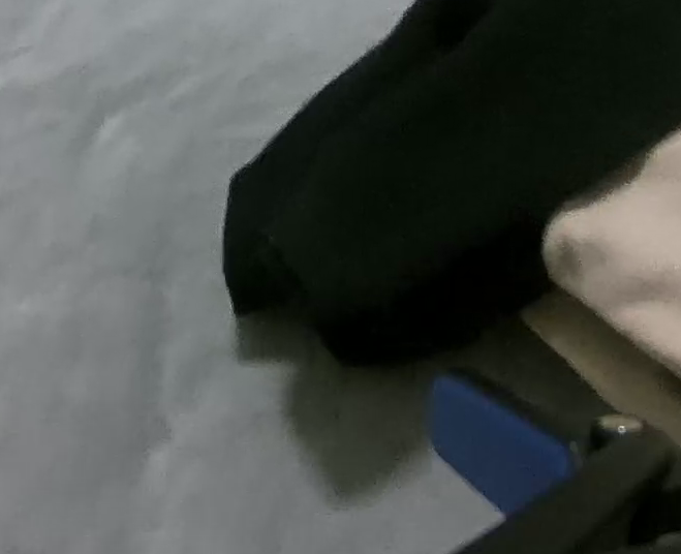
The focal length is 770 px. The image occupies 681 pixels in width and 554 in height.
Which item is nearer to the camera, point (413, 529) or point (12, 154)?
point (413, 529)

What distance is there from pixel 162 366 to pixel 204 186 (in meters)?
0.076

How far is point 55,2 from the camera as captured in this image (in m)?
0.336

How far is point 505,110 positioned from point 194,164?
0.130 meters

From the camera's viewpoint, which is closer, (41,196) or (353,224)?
(353,224)

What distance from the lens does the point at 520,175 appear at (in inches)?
7.93

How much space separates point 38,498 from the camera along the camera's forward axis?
0.209 metres

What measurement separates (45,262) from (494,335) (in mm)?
156

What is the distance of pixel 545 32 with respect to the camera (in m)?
0.208

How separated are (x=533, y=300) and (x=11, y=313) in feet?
0.552

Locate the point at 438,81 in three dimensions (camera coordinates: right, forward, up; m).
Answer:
(0.029, 0.211, 0.054)

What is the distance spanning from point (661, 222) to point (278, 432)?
12.6 cm

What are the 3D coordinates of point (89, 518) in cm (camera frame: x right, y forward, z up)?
(-7.0, 20.8, -7.2)

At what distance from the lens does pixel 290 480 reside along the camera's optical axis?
0.733 feet

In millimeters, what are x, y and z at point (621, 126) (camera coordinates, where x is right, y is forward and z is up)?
(79, 199, 39)

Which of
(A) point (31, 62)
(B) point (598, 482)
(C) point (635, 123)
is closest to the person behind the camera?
(B) point (598, 482)

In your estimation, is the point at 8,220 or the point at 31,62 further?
the point at 31,62

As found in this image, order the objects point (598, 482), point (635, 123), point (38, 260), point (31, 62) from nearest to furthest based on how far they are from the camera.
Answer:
point (598, 482)
point (635, 123)
point (38, 260)
point (31, 62)

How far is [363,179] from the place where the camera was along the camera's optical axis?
8.29 inches

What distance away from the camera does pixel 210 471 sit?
0.726ft

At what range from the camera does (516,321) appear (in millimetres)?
258

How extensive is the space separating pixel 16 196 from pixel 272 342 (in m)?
0.113

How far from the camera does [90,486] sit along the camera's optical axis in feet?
0.699
